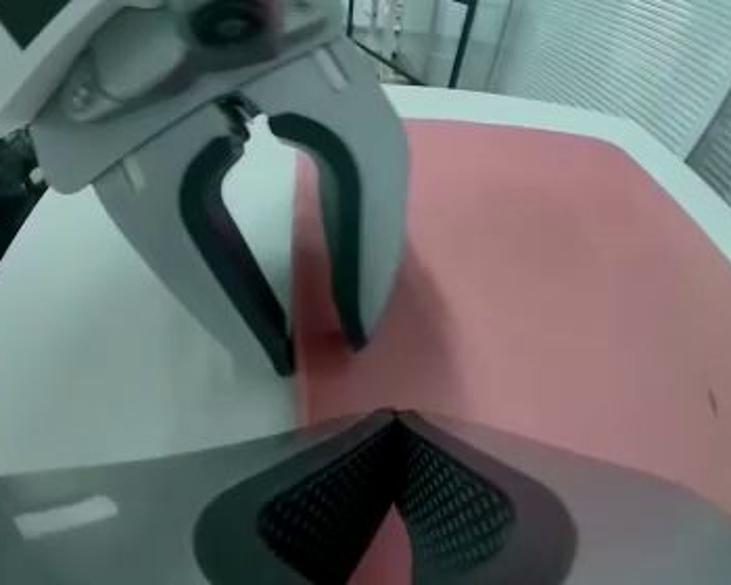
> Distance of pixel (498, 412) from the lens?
That's 5.1 in.
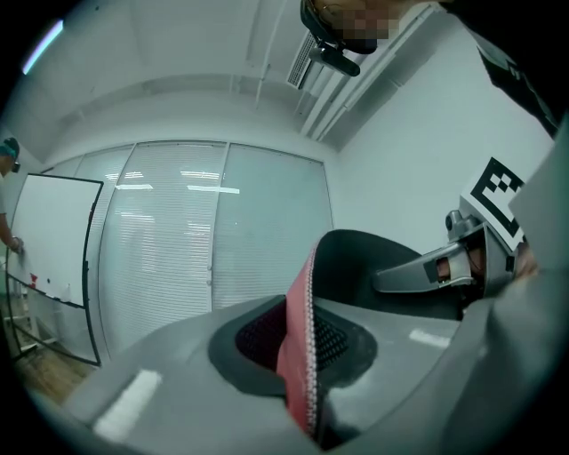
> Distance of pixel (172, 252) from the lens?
That's 32.2 in.
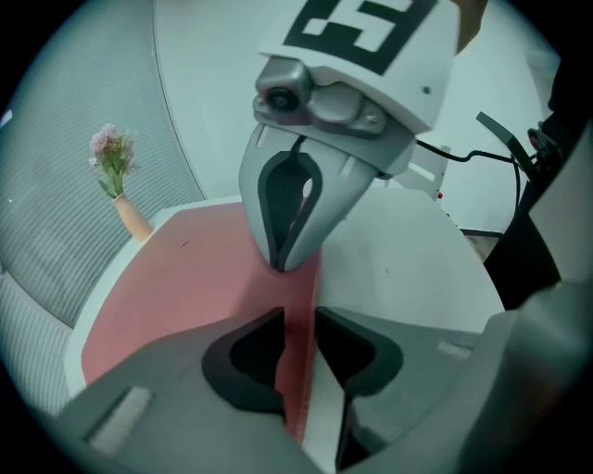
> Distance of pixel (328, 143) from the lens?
That's 3.6 in.
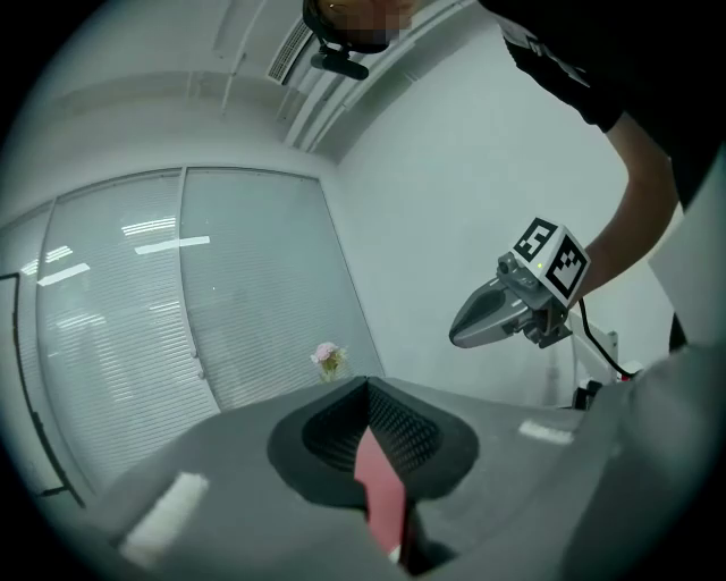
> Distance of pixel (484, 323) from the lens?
That's 6.6 in.
